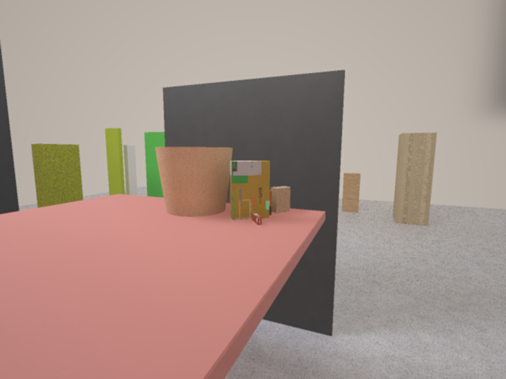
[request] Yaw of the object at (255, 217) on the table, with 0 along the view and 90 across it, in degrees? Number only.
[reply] 17
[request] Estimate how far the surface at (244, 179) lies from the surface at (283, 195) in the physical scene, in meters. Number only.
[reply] 0.17
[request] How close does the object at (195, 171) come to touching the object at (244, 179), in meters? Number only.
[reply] 0.05
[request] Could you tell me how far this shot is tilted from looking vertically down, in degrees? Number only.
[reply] 82
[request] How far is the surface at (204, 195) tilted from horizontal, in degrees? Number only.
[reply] 82
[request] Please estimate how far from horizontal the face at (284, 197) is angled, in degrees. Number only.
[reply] 90
